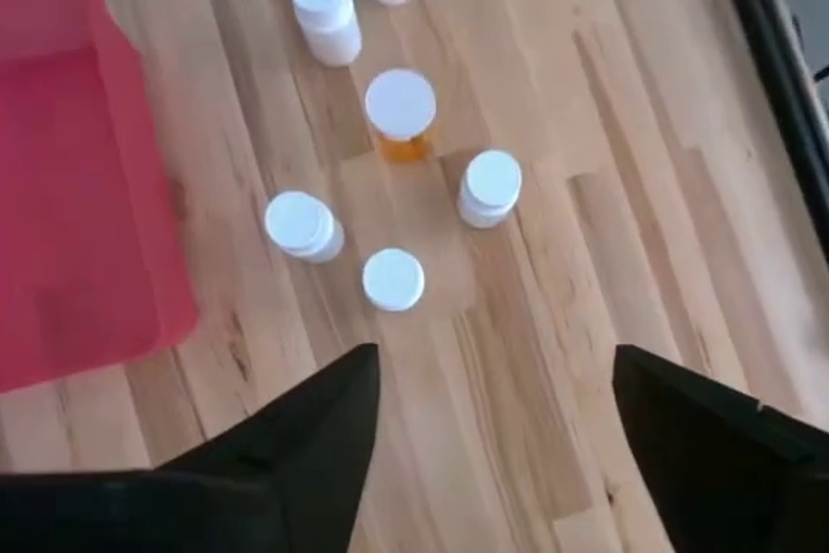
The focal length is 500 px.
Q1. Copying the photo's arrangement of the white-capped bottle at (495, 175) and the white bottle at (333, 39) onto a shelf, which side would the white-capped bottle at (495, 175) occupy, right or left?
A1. Right.

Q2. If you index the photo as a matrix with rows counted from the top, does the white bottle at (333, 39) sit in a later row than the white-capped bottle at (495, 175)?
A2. No.

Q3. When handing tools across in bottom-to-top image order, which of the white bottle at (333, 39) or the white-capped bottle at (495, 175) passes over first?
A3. The white-capped bottle.

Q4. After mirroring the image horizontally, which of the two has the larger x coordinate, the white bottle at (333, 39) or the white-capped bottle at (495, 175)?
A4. The white bottle.

